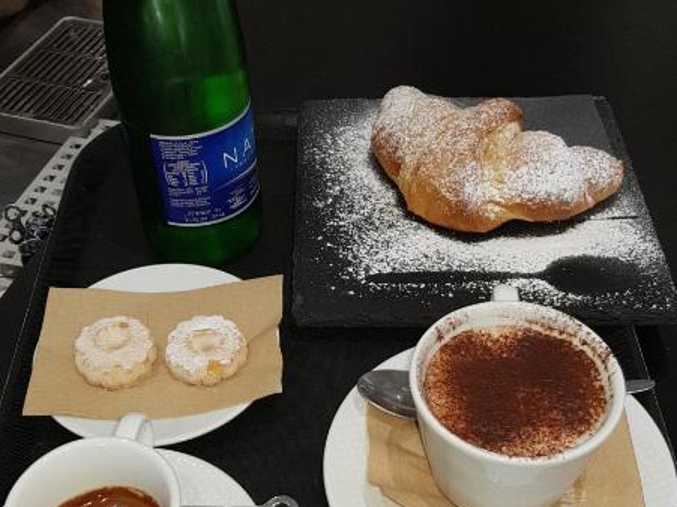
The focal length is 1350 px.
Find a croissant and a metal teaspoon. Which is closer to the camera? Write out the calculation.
Croissant: at (484, 162), depth ≈ 76.6 cm
Metal teaspoon: at (401, 398), depth ≈ 62.3 cm
Depths: 62.3 < 76.6
Closer to the camera: metal teaspoon
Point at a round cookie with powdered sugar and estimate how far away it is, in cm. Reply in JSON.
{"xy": [206, 350], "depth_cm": 65.5}
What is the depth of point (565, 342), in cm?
59.1
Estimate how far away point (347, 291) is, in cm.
71.4
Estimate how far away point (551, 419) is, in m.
0.564
